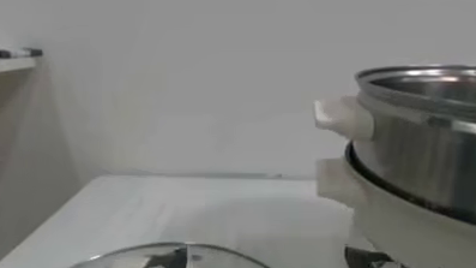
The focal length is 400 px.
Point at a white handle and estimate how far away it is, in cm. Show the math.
Pixel: (341, 114)
Endpoints: (314, 118), (373, 118)
Apparent size = 373 - 314 = 59 px
Physical size: about 4.6 cm
Depth = focal length * physical size / apparent size = 400 * 4.6 / 59 = 31.2 cm
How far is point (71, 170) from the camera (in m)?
0.735
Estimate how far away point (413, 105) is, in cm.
26.0
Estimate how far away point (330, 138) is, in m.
0.691
